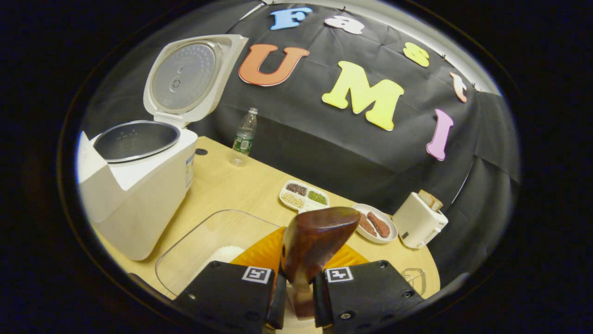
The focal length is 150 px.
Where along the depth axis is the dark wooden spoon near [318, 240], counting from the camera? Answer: 57mm
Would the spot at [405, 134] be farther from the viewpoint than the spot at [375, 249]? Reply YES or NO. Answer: YES
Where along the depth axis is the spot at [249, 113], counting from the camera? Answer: 435mm
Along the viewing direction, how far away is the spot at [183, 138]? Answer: 209mm
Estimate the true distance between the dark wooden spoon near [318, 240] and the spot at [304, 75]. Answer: 721mm
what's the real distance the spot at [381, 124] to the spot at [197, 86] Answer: 710mm
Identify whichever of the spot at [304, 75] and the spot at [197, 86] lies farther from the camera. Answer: the spot at [304, 75]
